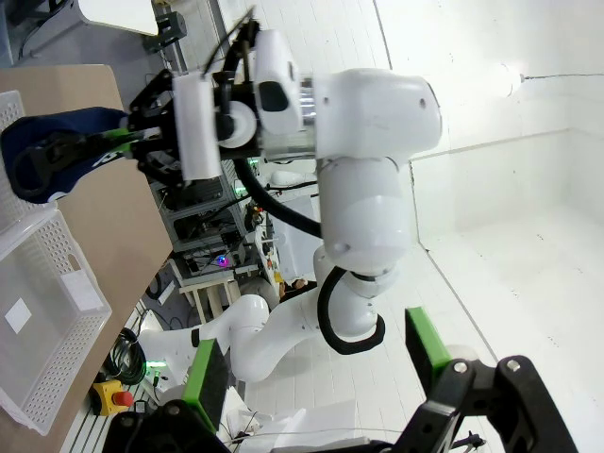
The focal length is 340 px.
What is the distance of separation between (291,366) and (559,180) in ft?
13.68

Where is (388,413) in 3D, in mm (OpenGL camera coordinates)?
(607, -1295, -2160)

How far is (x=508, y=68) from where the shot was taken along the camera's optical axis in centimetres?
321.1

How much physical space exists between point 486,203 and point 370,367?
2659mm

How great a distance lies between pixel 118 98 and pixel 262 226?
5.943 feet

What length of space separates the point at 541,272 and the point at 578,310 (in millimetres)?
697

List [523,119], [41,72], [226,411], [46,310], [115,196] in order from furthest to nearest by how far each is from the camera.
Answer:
[523,119] > [226,411] > [115,196] > [41,72] > [46,310]

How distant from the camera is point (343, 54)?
10.891 feet

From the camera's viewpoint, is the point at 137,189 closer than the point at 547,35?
Yes

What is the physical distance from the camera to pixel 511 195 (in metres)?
3.87

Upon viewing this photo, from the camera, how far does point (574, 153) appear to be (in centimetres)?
352.7

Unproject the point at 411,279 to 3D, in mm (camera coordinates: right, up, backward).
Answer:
(1158, -507, -3509)

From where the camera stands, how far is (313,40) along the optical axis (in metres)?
3.26

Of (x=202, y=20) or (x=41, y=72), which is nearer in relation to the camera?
(x=41, y=72)

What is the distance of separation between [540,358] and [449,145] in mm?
2541

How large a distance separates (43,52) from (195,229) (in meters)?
1.84

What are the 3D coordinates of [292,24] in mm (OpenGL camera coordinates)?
(-118, 2212, -3184)

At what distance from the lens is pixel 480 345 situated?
243.9 cm

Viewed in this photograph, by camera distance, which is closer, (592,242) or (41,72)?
(41,72)

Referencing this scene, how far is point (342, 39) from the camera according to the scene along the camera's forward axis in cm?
324.9

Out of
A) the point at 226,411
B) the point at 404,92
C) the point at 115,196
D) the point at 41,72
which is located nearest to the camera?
the point at 404,92

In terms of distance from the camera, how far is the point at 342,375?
8.643 ft

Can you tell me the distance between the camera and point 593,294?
7.626 feet
